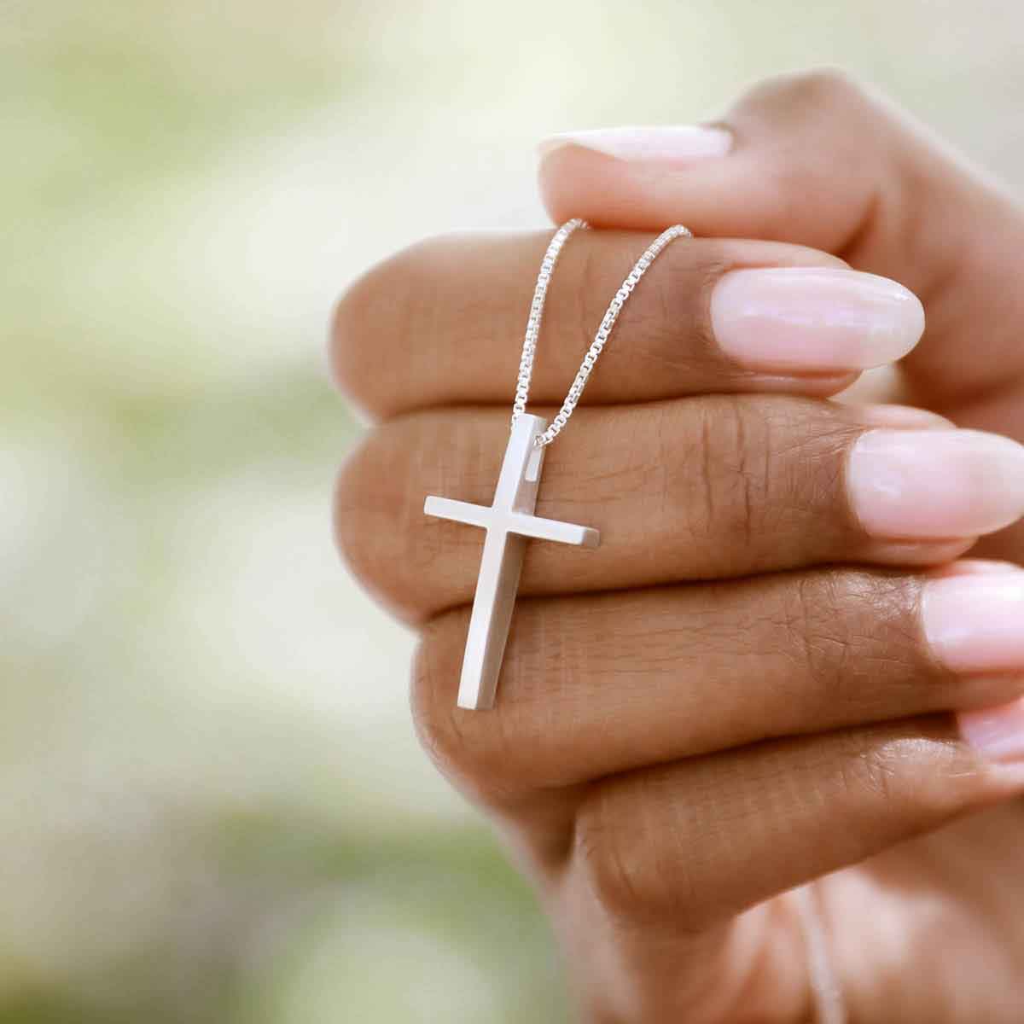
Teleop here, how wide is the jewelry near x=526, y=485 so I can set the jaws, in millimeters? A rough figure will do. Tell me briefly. Maybe 17 mm.
